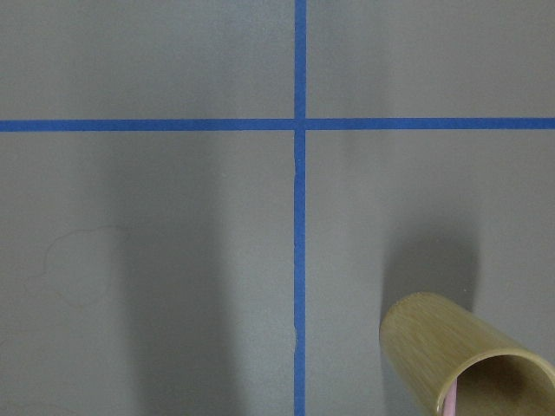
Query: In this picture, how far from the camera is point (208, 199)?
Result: approx. 14.0 inches
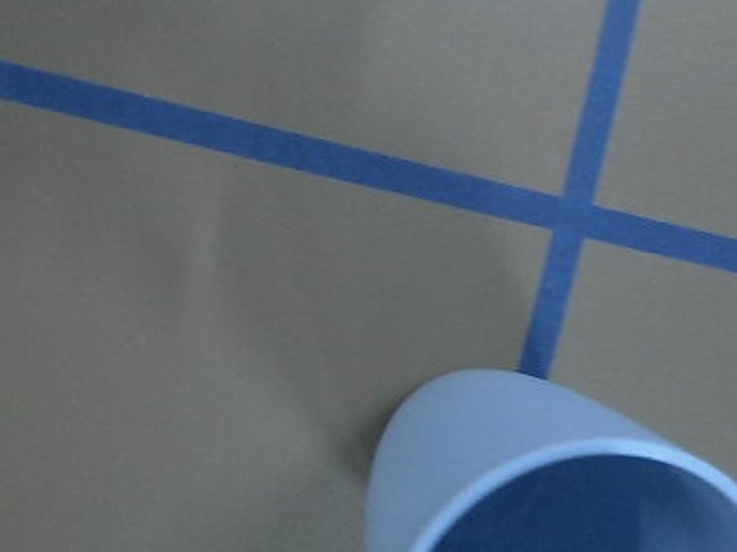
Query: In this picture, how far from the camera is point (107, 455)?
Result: approx. 9.7 inches
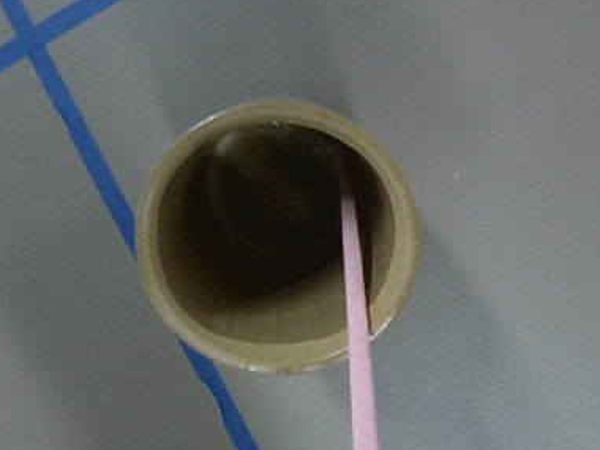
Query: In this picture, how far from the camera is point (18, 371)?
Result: approx. 14.4 inches
